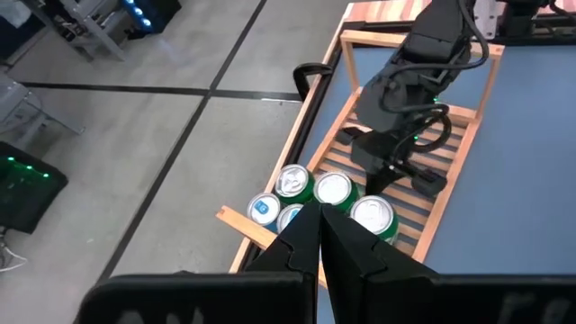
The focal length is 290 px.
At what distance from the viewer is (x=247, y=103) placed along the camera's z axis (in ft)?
6.644

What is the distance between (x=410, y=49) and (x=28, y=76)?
4713 millimetres

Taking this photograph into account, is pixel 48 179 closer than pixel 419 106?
No

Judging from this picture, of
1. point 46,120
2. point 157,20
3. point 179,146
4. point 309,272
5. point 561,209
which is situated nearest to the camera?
point 309,272

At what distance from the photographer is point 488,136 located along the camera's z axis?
513 millimetres

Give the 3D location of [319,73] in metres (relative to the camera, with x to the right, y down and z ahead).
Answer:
(0.068, -0.218, 0.695)

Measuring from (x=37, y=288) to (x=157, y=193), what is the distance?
35.02 inches

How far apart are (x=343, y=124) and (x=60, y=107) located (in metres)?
3.340

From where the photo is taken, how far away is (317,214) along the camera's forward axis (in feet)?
0.306

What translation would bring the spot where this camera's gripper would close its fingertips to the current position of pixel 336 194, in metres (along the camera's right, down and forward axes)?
(0.053, 0.022, 0.294)

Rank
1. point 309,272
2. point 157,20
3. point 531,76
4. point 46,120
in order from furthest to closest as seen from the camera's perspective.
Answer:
point 157,20 > point 46,120 > point 531,76 > point 309,272

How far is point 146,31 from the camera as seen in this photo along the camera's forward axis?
3154mm

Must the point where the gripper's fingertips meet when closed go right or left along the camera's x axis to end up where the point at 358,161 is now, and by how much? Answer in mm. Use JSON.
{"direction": "right", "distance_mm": 87}

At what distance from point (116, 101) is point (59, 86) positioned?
1180 millimetres

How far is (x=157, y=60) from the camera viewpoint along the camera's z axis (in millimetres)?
2788

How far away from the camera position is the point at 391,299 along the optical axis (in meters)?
0.047

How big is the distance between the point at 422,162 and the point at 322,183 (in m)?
0.216

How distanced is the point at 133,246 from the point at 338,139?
5.122 feet

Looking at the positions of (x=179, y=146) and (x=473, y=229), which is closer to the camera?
(x=473, y=229)

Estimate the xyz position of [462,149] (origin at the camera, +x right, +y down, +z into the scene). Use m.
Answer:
(0.295, -0.026, 0.499)

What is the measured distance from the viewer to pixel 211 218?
1598mm

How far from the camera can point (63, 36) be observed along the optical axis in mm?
3052

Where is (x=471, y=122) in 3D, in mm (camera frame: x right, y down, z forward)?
(323, -75, 518)

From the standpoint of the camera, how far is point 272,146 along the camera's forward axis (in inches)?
68.32

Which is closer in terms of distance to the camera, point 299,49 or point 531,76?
point 531,76

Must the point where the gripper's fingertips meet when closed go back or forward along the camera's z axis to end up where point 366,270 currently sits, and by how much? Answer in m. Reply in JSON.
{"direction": "back", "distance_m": 0.050}

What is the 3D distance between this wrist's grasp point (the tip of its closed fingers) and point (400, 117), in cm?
29.7
